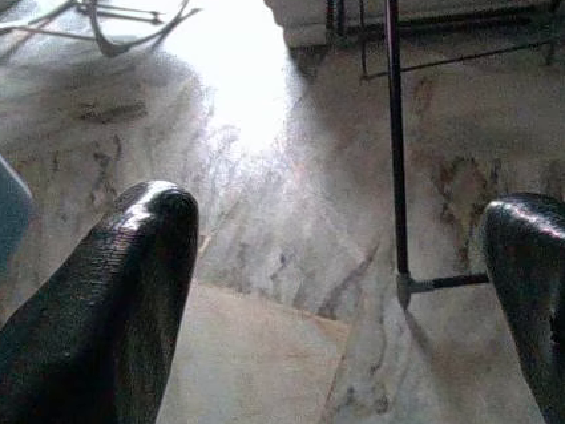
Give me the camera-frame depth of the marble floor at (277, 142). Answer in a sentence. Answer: The distance between the lens and the marble floor at (277, 142) is 115.0 cm.
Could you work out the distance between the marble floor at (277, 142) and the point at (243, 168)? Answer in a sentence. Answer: Taking depth into account, the marble floor at (277, 142) and the point at (243, 168) are 9.7 cm apart.
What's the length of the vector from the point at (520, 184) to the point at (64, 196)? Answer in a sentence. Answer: The 3D distance between the point at (520, 184) and the point at (64, 196) comes to 90.0 cm.
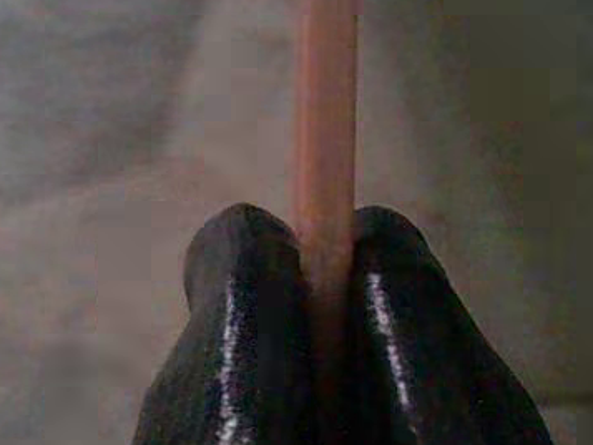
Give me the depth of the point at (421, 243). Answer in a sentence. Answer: The distance between the lens and the point at (421, 243) is 8.2 cm.
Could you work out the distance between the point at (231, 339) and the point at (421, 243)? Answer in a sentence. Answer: Taking depth into account, the point at (231, 339) and the point at (421, 243) are 2.9 cm apart.
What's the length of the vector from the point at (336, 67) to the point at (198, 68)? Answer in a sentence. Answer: The 3D distance between the point at (336, 67) and the point at (198, 68) comes to 78.3 cm.
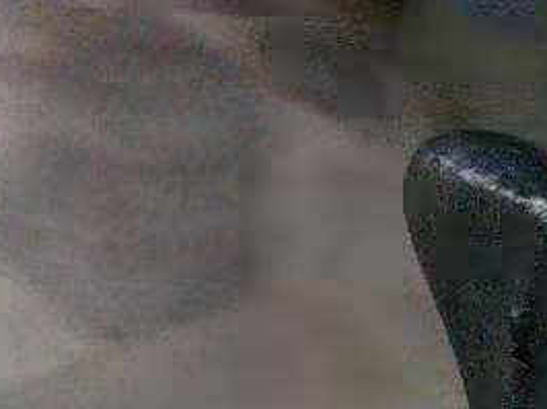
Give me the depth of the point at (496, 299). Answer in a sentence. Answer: The distance between the lens and the point at (496, 299) is 8.6 cm.
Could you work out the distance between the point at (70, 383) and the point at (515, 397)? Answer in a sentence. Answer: Taking depth into account, the point at (70, 383) and the point at (515, 397) are 77.7 cm apart.
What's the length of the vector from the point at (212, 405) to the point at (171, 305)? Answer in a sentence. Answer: The 3D distance between the point at (212, 405) and the point at (171, 305) comes to 10.9 cm.
